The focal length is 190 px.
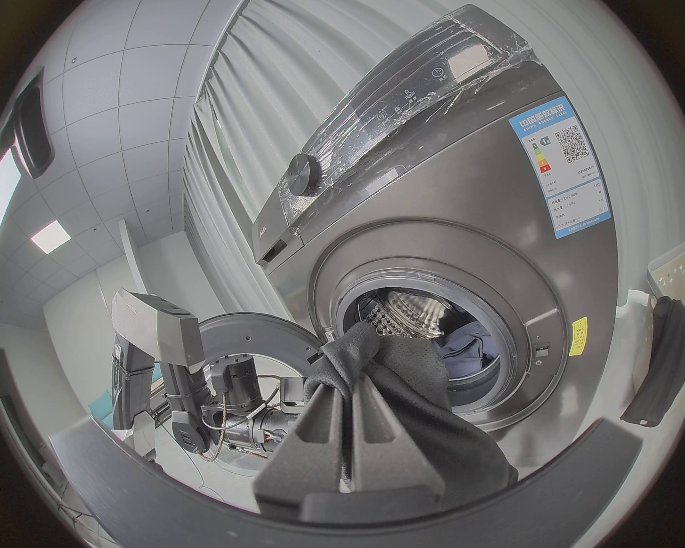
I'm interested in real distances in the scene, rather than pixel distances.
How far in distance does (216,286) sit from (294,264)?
3.901 meters

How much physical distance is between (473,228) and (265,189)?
1.312m

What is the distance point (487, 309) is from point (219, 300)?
4.482 metres

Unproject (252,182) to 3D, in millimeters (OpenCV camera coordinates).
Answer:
(-662, -668, 1196)

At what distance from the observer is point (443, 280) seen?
7.89 inches

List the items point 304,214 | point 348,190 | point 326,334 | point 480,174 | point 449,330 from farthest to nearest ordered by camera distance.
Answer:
point 449,330, point 326,334, point 304,214, point 348,190, point 480,174

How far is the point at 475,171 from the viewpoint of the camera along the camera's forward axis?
5.09 inches

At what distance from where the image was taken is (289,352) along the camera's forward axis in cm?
37.4

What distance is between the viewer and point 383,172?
0.590 ft

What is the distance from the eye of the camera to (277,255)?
15.19 inches

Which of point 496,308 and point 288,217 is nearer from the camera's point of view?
point 496,308

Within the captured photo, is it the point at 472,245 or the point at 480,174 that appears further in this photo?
the point at 472,245

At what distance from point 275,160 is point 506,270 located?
1241 millimetres

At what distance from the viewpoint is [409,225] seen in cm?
19.8

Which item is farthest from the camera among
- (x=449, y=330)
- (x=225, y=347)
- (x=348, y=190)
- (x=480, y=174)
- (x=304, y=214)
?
(x=449, y=330)

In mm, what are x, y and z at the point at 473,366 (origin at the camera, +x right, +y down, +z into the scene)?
(279, 199, 319)

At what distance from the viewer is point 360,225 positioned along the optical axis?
0.752 ft

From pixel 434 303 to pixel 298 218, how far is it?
19.23 inches

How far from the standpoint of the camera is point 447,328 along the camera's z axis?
22.34 inches

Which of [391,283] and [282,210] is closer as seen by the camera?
[391,283]

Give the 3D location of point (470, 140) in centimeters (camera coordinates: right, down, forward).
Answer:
(11.1, -11.6, 11.9)

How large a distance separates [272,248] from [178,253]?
464.0 cm

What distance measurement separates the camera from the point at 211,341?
1.074 feet
